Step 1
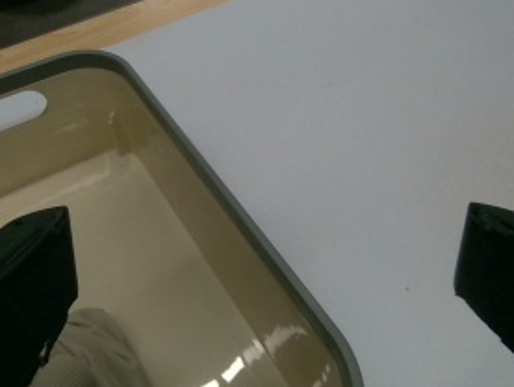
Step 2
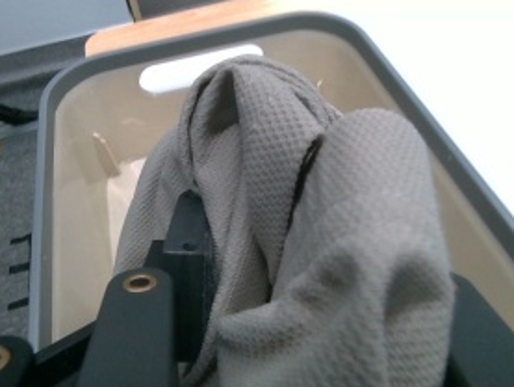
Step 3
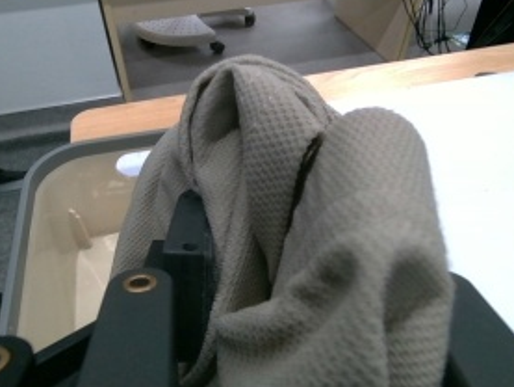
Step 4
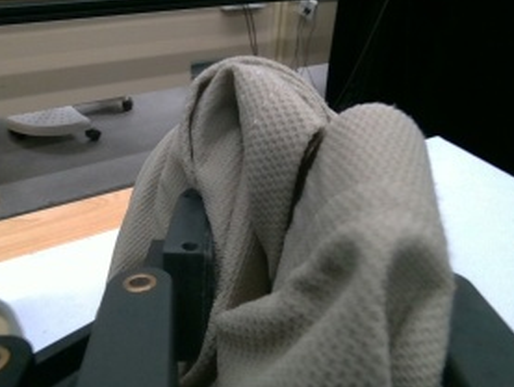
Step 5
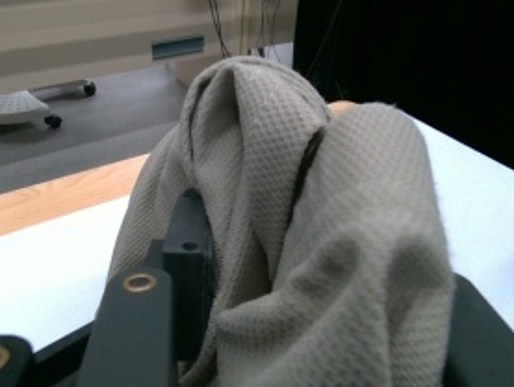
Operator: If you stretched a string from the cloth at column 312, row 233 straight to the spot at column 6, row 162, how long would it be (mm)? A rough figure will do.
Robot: Best guess: 1725 millimetres.
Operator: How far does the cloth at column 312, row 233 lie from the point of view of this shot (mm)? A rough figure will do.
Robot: About 66 millimetres.
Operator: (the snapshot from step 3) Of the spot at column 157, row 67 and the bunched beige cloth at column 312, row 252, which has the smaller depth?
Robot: It's the bunched beige cloth at column 312, row 252.
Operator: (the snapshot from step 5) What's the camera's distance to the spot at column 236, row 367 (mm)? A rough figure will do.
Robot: About 73 millimetres from the camera.
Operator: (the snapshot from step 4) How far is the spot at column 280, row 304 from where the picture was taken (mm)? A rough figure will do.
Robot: Maybe 66 millimetres.
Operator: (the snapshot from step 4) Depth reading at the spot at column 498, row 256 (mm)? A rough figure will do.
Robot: The camera is 444 millimetres from the spot at column 498, row 256.
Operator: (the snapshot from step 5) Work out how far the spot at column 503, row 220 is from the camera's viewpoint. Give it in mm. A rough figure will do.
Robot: It's 435 millimetres away.
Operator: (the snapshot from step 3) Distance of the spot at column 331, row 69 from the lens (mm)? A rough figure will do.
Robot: That's 1813 millimetres.
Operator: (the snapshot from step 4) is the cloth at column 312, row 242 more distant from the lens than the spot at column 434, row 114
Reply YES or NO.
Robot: NO
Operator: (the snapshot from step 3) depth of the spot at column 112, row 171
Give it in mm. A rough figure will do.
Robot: 291 millimetres, roughly.
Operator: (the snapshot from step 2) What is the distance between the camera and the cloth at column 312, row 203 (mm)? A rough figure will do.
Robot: 71 millimetres, roughly.
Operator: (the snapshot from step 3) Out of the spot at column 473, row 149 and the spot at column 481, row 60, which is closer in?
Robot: The spot at column 473, row 149 is nearer the lens.
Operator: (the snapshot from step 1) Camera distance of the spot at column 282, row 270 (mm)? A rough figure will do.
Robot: 171 millimetres or so.
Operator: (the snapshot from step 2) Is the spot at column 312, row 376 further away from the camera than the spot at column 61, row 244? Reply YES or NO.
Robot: NO
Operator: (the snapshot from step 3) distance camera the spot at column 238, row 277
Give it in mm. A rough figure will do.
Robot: The depth is 85 millimetres.
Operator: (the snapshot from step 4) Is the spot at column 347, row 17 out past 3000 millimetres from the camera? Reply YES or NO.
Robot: NO
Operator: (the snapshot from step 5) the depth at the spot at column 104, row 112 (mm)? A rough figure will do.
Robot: 1849 millimetres from the camera.
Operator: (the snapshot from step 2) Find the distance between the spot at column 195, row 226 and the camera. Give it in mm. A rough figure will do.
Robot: About 89 millimetres.
